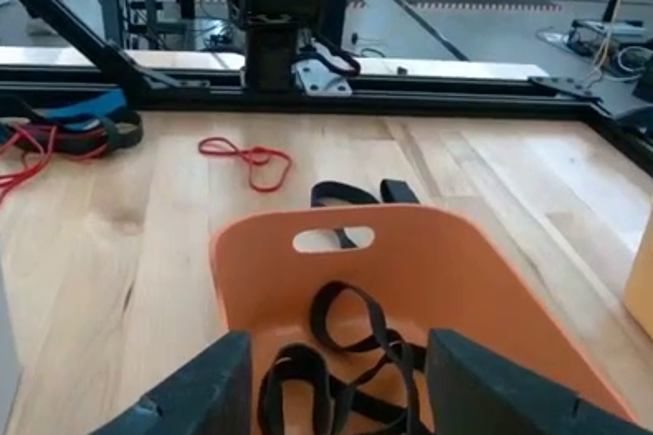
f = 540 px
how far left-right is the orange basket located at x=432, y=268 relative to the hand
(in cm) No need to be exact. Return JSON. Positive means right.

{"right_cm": 8}

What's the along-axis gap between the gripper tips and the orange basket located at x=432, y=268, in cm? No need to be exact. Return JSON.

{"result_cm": 19}

